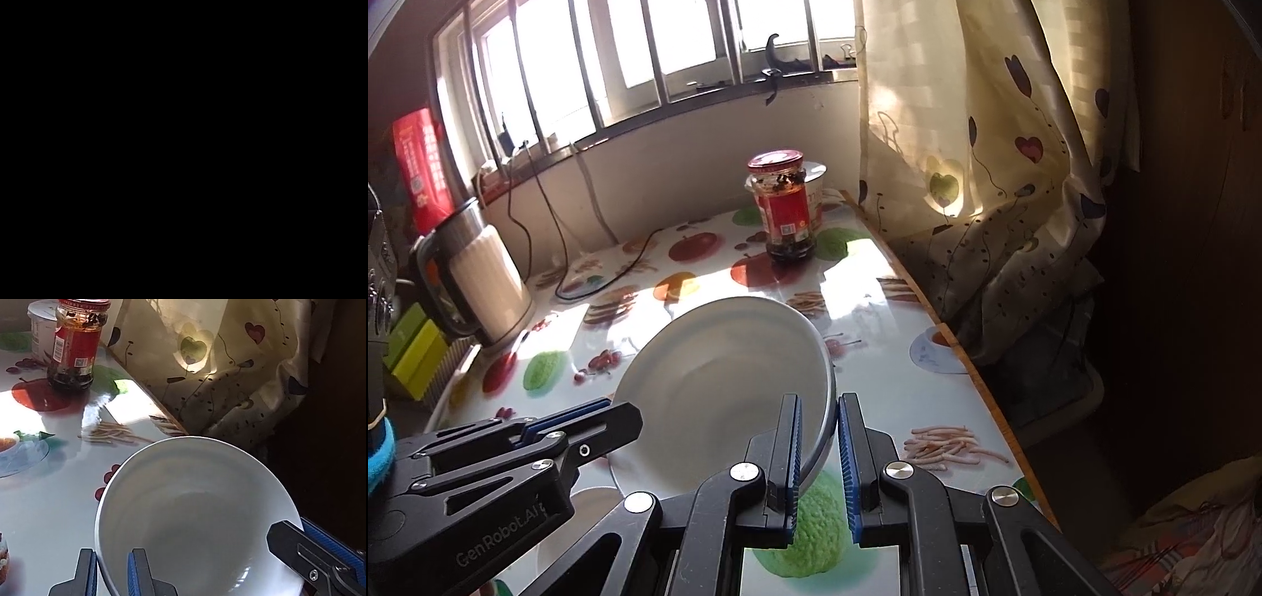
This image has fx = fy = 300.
The point at <93, 323> sits 13.0 inches from the camera.
Looking at the point at <22, 303> and the red-lidded jar seen at <74, 341>, the one further back is the point at <22, 303>.
The picture puts the table seen at <37, 495> at a depth of 9.9 inches.
From the viewpoint of this photo, the tilted white bowl seen at <189, 525> is 6.6 inches away.
The point at <63, 505> is at a depth of 10.1 inches.
The camera is separated from the point at <133, 349> by 21.6 inches.
Depth-wise, of the point at <353, 390> and the point at <273, 587>, the nearer is the point at <273, 587>.
The tilted white bowl seen at <189, 525> and the table seen at <37, 495> are 6.3 inches apart.
